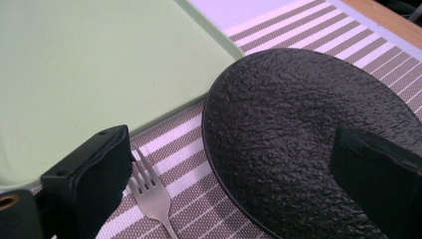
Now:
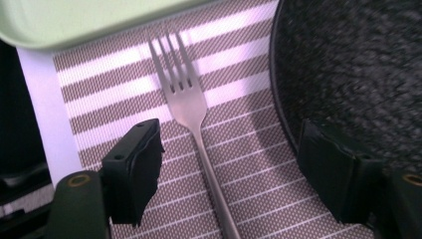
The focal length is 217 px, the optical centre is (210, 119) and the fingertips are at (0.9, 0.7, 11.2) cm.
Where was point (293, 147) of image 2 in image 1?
[241, 211]
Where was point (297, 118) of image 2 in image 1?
[235, 186]
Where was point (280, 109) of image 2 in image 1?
[222, 183]
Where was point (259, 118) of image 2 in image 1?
[212, 195]
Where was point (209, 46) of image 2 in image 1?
[163, 152]
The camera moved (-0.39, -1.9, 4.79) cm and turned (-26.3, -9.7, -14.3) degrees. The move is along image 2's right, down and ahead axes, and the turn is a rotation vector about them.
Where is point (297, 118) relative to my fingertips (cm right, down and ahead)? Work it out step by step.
Same point in image 1: (235, 186)
Lens distortion: small
Corrected for the turn = (235, 186) rotated by (26.3, 9.7, 14.3) degrees = (267, 94)
Shift in x = 267 - 297 = -30 px
Pixels from centre = 267 - 210 = 57 px
Depth = (focal length × move right - pixels from centre × move ahead) / shift = (217 × (-0.39) - 57 × 4.79) / (-30) = (-84.63 - 273.03) / (-30) = -357.66 / (-30) = 11.9 cm
Right of the camera = (x - centre x) × depth / focal length = (297 - 210) × 11.9 / 217 = 4.8 cm
Down from the camera = (y - centre y) × depth / focal length = (118 - 119) × 11.9 / 217 = -0.1 cm
Offset = (right, down, depth) - fingertips = (4.8, -0.1, 11.9) - (0.9, 0.7, 11.2) = (3.9, -0.8, 0.7) cm
Between the fingers? maybe
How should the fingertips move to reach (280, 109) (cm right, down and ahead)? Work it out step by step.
Same point in image 1: (222, 183)
Lens distortion: small
Corrected for the turn = (222, 183) rotated by (26.3, 9.7, 14.3) degrees = (255, 88)
Shift in x = 255 - 280 = -25 px
Pixels from centre = 255 - 210 = 45 px
Depth = (focal length × move right - pixels from centre × move ahead) / shift = (217 × (-0.39) - 45 × 4.79) / (-25) = (-84.63 - 215.55) / (-25) = -300.18 / (-25) = 12.0 cm
Right of the camera = (x - centre x) × depth / focal length = (280 - 210) × 12.0 / 217 = 3.9 cm
Down from the camera = (y - centre y) × depth / focal length = (109 - 119) × 12.0 / 217 = -0.6 cm
Offset = (right, down, depth) - fingertips = (3.9, -0.6, 12.0) - (0.9, 0.7, 11.2) = (3.0, -1.3, 0.8) cm
Between the fingers? maybe
